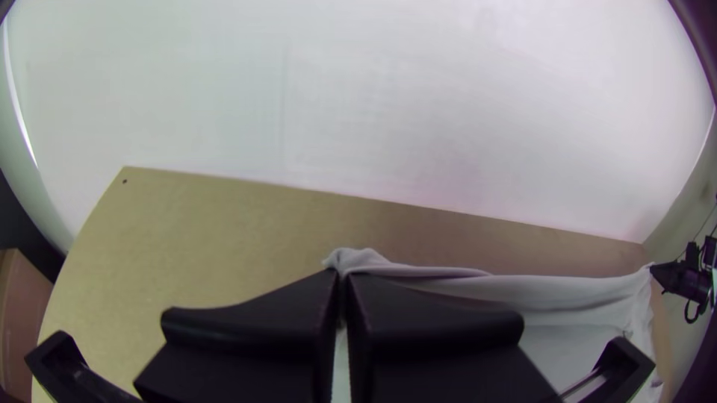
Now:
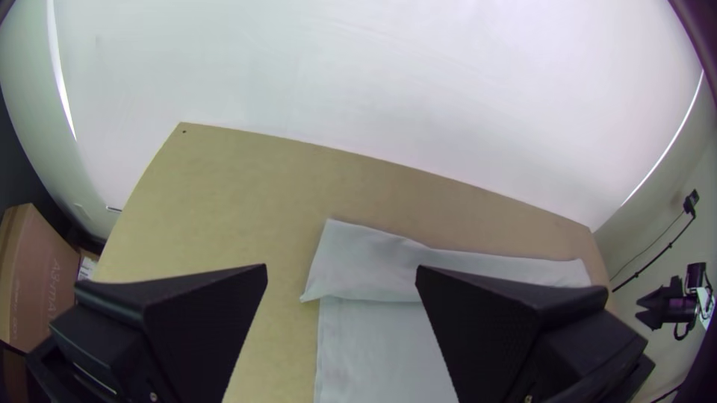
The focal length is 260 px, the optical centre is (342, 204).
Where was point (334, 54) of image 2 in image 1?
[328, 23]
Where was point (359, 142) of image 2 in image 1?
[388, 181]
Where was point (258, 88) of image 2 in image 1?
[206, 104]
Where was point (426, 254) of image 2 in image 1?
hidden
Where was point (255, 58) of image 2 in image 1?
[193, 53]
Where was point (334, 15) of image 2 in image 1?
out of view
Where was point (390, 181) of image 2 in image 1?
[444, 245]
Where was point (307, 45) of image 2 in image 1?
[274, 12]
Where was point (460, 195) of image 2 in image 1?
[536, 245]
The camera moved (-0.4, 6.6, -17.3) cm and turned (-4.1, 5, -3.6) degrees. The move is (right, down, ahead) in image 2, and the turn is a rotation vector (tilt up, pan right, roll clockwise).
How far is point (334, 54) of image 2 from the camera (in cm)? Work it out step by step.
In image 1: (328, 23)
Lens distortion: too large to triangulate
Estimated depth ≈ 31.5 cm
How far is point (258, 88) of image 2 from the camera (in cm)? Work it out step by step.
In image 1: (206, 104)
Lens distortion: too large to triangulate
Estimated depth ≈ 35.2 cm
